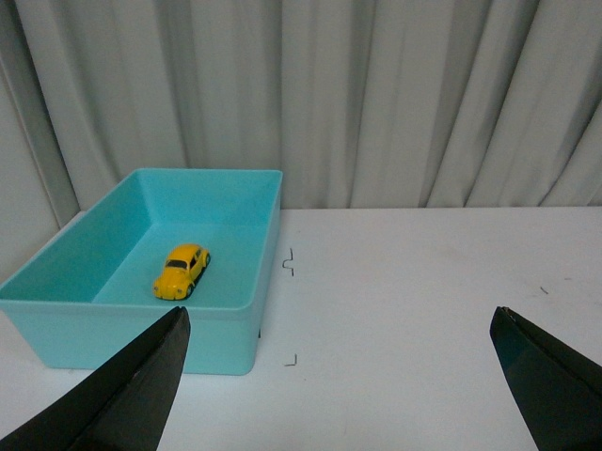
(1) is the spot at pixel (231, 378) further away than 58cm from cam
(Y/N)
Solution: N.
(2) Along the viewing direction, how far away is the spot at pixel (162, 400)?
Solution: 8.6cm.
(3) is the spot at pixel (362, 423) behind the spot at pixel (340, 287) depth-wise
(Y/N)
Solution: N.
